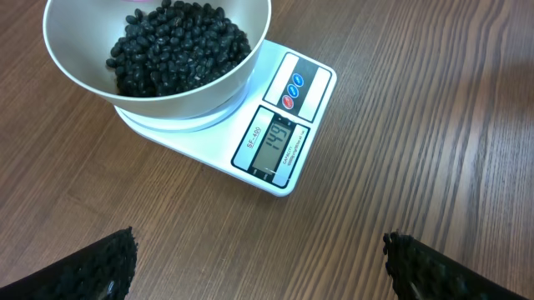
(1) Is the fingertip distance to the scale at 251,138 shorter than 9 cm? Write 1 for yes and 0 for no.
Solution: 0
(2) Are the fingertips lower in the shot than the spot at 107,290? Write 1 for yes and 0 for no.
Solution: 0
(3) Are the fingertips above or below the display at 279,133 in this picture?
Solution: below
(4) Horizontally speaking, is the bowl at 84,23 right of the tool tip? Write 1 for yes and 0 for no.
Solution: 0
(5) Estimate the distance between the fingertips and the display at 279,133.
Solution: 17.5 cm
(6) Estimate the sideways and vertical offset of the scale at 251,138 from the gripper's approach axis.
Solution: left: 1.5 cm and down: 3.1 cm
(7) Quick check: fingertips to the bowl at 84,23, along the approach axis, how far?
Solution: 18.2 cm
